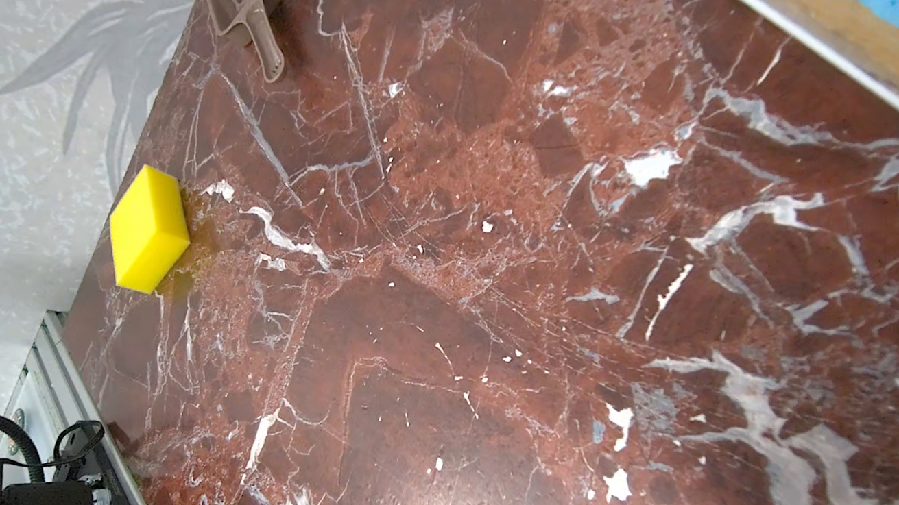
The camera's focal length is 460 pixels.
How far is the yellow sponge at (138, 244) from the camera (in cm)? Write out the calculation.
Actual size ≈ 9.5 cm
Opposite edges: (116, 277), (178, 187)
Apparent size = √((178 − 116)² + (277 − 187)²) = 109 px
Depth = focal length × actual size / apparent size = 460 × 9.5 / 109 = 40.1 cm
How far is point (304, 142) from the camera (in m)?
0.345
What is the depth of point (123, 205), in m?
0.438
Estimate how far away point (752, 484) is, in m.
0.158
